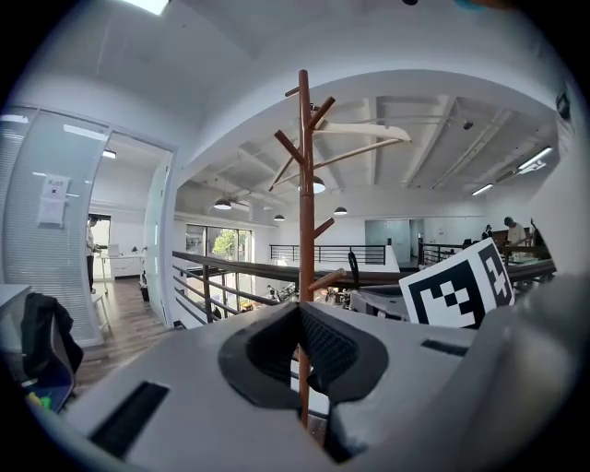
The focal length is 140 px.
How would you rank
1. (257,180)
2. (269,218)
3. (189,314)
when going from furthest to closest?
1. (269,218)
2. (257,180)
3. (189,314)

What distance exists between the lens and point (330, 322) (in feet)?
0.240

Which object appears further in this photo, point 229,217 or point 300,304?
point 229,217

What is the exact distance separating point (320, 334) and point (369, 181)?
19.123ft

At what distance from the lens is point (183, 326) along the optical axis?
4.373 ft

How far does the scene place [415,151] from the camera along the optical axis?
9.170 ft

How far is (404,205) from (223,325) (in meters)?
6.318

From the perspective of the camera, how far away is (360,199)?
5.245 m

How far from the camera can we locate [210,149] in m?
1.267

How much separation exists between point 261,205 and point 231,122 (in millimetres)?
4392

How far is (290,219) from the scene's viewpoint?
21.184 feet

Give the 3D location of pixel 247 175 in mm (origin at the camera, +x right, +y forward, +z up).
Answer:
(-1535, 4098, 1876)

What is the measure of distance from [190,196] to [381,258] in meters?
7.273

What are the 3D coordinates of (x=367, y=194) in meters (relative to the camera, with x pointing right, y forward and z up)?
(2.883, 5.158, 1.643)

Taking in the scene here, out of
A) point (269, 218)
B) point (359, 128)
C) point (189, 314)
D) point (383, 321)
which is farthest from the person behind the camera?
point (269, 218)

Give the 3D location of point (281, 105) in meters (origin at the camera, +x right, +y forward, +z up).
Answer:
(-0.109, 0.830, 0.982)

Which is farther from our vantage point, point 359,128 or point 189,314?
point 189,314

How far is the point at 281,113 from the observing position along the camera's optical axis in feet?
2.992

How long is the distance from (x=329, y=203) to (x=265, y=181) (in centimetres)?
277.2

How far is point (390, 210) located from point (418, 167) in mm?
1921

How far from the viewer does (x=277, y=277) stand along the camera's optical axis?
0.782 metres

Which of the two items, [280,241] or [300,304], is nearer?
[300,304]

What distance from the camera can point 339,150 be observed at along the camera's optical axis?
10.806 feet
